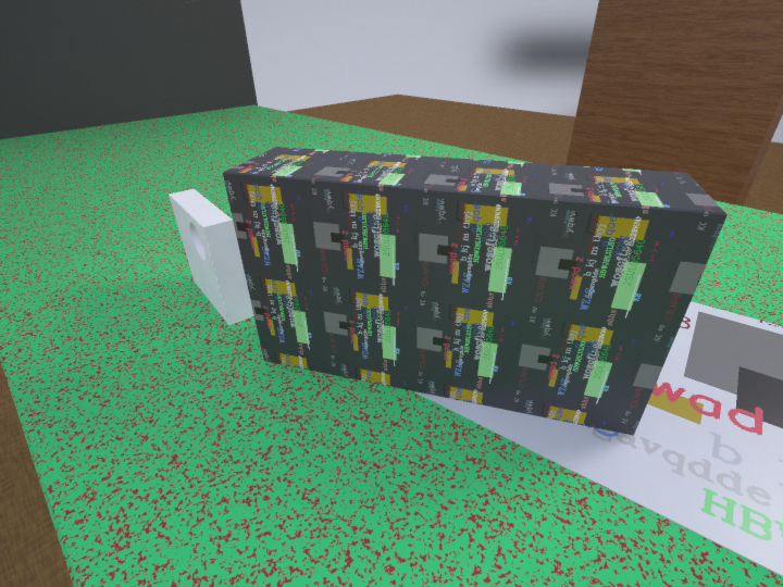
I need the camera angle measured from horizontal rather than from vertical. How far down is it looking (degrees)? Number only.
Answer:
32
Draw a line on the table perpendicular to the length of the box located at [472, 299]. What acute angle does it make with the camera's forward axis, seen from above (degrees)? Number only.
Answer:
16
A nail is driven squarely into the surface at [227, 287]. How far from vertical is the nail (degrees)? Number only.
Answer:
90
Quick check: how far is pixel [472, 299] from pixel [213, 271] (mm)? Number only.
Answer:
194
